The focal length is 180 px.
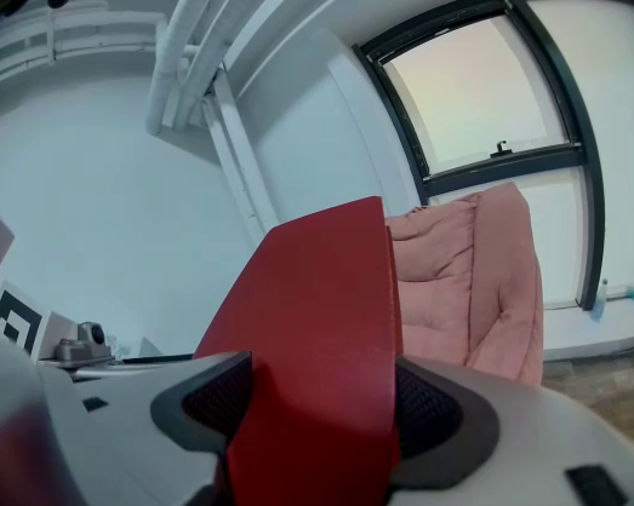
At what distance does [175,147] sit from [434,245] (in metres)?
1.612

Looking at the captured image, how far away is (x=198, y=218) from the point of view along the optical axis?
1.084 m

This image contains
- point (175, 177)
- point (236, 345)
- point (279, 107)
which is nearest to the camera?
point (236, 345)

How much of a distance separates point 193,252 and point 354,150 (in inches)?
42.38

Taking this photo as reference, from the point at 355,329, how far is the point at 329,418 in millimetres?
42

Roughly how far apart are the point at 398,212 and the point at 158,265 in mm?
1283

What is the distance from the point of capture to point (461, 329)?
1.191ft

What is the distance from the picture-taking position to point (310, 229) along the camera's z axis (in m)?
0.153

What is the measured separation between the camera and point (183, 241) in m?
0.991

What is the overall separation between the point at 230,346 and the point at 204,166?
58.44 inches

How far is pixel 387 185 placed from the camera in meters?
0.704

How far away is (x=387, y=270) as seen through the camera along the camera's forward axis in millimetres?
102

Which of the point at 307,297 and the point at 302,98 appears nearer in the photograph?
the point at 307,297

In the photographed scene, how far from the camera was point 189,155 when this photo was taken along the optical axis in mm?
1084

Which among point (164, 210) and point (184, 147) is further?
point (184, 147)

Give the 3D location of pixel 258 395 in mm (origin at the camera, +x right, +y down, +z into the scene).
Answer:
(-29, 70, 72)

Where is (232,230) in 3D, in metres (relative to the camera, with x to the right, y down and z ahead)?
(-0.612, -0.167, 1.249)

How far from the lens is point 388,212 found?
0.741 m

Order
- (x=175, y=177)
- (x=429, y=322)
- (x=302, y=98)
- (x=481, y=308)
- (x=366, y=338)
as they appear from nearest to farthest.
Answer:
(x=366, y=338), (x=481, y=308), (x=429, y=322), (x=302, y=98), (x=175, y=177)

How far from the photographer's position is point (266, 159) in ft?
3.479

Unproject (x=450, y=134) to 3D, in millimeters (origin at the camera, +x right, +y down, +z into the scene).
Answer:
(656, -603, 703)

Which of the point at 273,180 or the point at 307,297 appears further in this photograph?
the point at 273,180

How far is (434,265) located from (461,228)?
0.127 metres
